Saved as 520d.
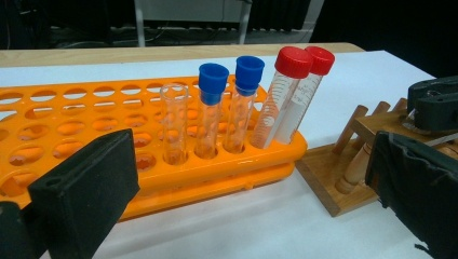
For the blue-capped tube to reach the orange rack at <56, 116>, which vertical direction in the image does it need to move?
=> down
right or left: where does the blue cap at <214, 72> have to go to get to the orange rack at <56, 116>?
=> left
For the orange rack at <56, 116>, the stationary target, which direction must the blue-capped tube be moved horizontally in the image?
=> left
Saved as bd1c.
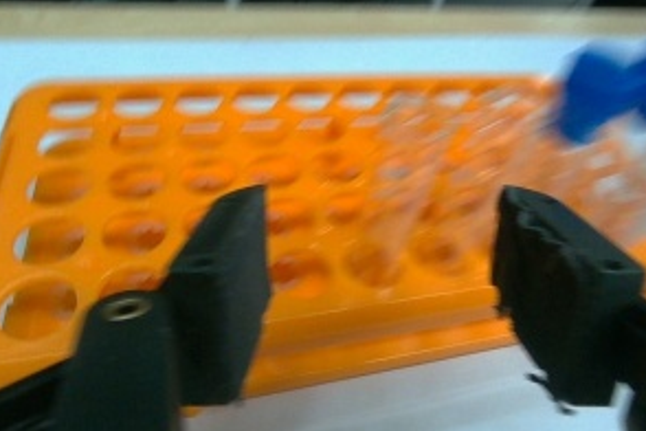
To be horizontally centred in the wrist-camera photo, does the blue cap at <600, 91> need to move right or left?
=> left
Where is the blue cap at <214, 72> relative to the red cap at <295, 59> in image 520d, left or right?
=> left
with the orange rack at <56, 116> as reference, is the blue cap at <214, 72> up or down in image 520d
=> up
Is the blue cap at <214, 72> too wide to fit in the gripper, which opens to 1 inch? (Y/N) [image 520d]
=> N
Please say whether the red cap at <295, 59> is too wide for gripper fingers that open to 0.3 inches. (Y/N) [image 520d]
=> Y
